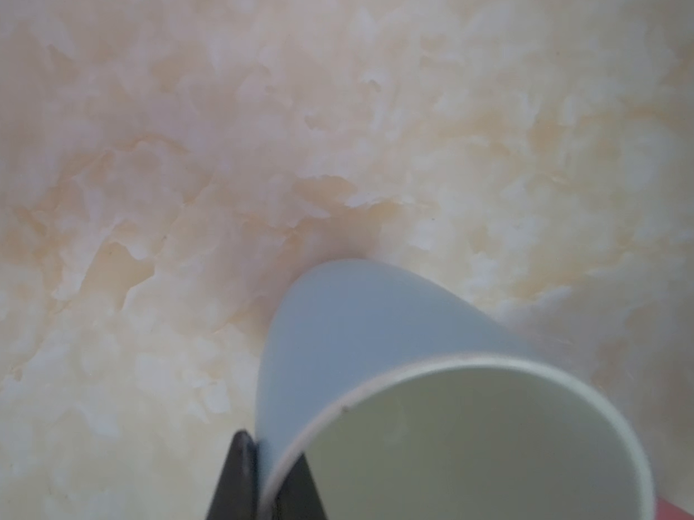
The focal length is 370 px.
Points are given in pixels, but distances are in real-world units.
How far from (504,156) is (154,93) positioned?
0.166 meters

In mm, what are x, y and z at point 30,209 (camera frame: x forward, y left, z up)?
(162, 162, 24)

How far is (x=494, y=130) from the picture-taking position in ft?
0.603

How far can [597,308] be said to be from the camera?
0.660 feet

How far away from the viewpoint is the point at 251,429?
0.628 feet

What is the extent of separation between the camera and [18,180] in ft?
0.521

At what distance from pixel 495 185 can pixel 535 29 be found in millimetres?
64

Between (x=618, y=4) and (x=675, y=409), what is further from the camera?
(x=675, y=409)

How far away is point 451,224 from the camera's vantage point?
18.8cm

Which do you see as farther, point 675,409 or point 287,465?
point 675,409

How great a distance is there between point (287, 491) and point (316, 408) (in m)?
0.016

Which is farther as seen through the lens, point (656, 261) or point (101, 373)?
point (656, 261)

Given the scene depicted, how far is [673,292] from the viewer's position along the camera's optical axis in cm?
20.3

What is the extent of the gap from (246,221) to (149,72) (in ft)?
0.271

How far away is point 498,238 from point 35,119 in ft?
0.759

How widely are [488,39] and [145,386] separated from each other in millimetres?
226

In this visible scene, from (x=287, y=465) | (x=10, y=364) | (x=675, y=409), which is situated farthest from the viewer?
(x=675, y=409)

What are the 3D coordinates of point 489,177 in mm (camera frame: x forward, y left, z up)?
(187, -62, 36)

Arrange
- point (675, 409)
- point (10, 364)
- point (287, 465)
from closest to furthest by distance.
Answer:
1. point (287, 465)
2. point (10, 364)
3. point (675, 409)

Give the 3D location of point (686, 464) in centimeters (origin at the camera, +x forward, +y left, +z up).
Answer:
(21.6, -15.1, -8.7)

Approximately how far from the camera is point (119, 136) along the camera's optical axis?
163 millimetres

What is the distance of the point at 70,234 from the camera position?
0.166 metres

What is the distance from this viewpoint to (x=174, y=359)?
182 millimetres
